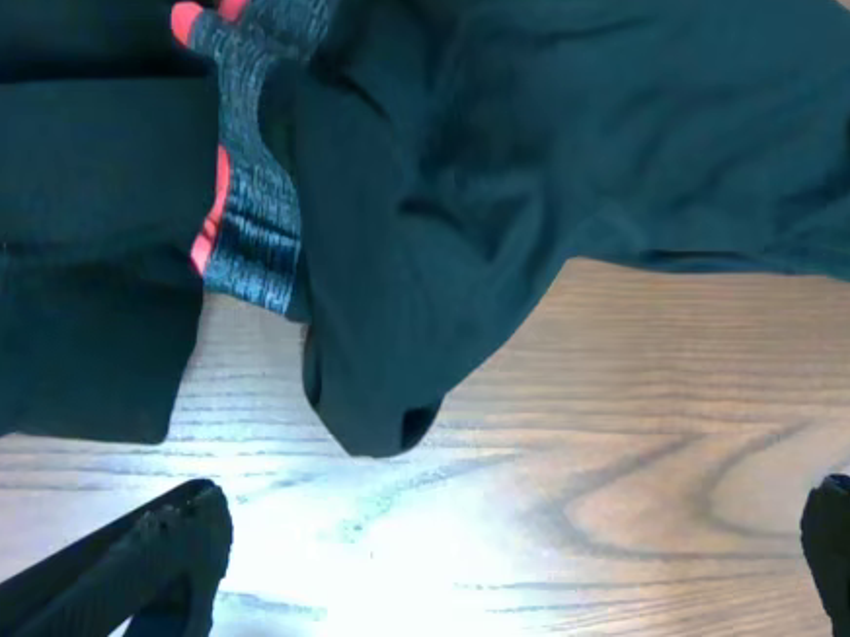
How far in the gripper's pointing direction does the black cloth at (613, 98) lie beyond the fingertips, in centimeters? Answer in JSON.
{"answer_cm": 29.6}

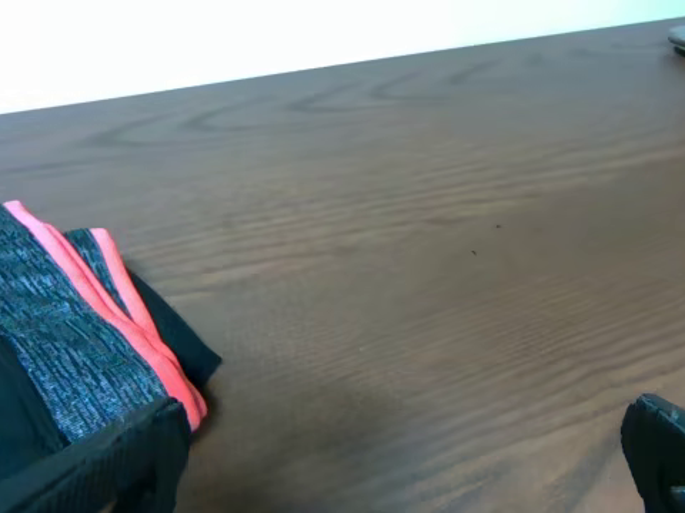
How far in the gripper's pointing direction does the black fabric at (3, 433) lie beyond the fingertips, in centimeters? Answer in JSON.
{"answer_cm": 4.7}

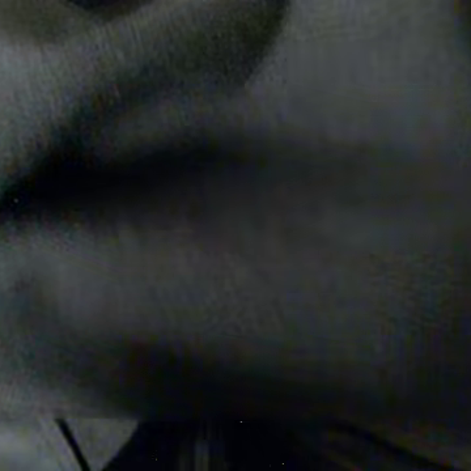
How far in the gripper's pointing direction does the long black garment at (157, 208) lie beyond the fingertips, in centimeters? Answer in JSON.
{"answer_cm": 1.6}

